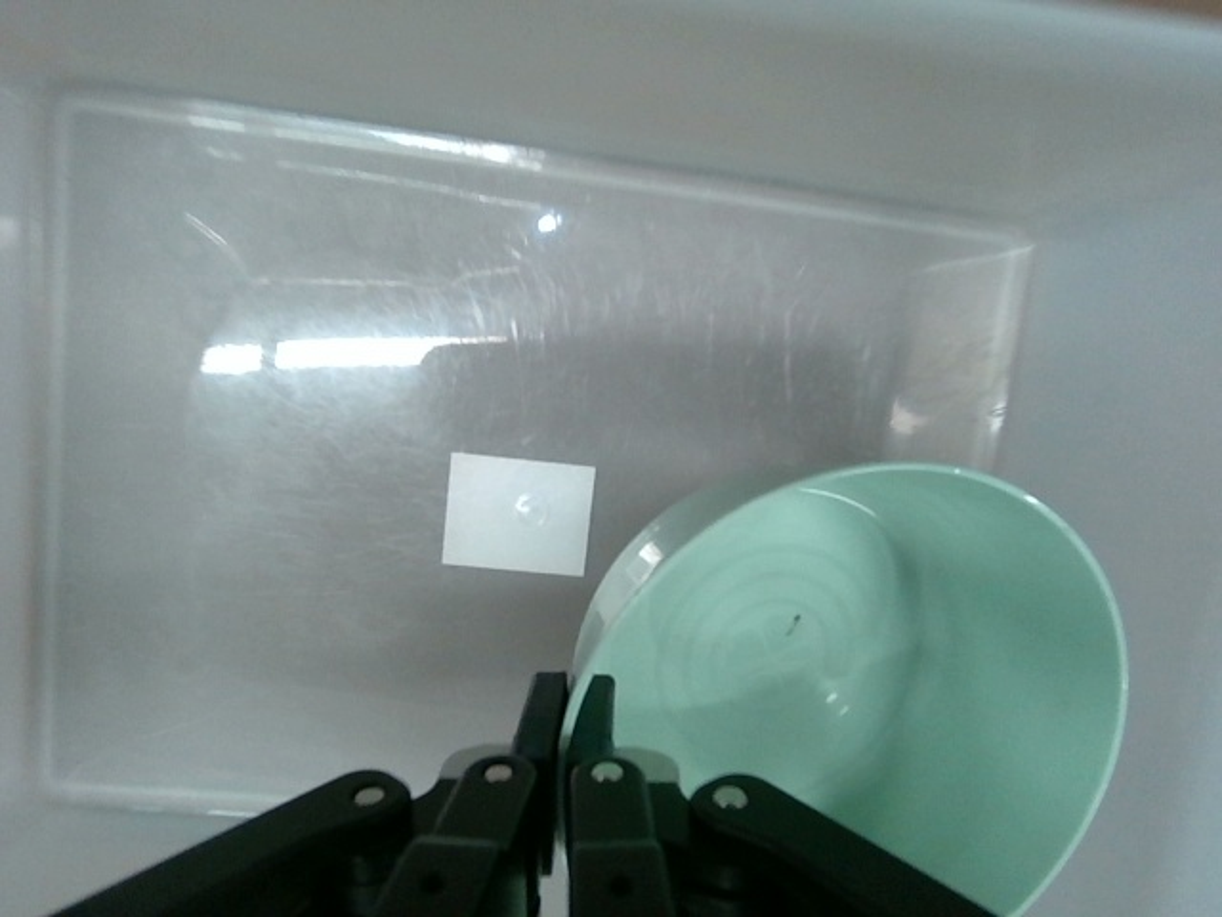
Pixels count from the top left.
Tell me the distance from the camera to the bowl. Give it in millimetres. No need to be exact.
198

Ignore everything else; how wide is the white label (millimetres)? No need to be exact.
45

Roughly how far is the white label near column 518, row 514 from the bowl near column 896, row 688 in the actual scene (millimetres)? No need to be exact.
120

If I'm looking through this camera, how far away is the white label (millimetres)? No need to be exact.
233

